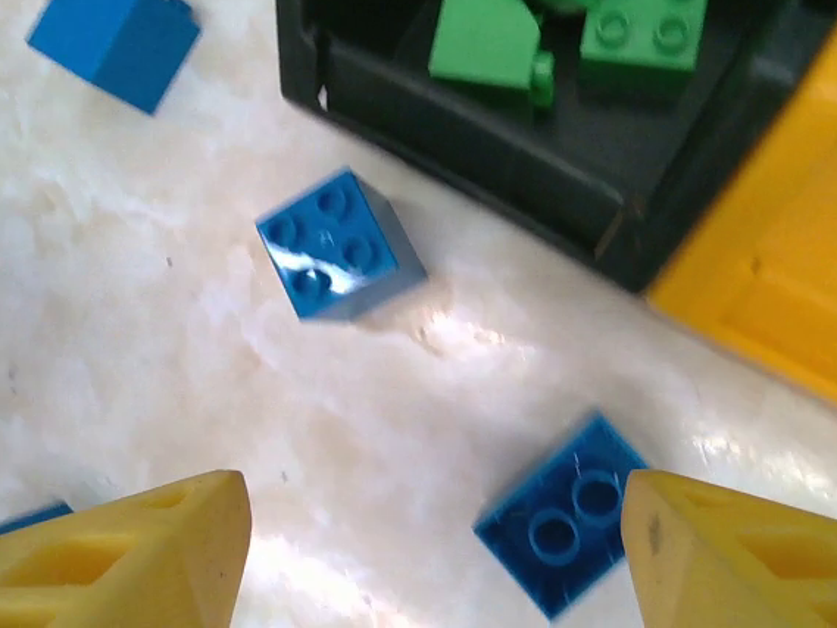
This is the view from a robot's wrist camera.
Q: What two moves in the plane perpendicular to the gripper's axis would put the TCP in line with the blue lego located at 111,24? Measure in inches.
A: Left by 4.2 in, up by 2.6 in
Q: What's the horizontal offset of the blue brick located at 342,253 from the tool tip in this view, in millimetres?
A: Left by 24 mm
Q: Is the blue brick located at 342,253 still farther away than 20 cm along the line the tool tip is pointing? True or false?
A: False
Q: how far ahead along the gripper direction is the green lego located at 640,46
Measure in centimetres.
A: Approx. 10.5 cm
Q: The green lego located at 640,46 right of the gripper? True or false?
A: True
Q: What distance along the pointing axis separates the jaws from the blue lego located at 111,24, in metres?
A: Approx. 0.138 m
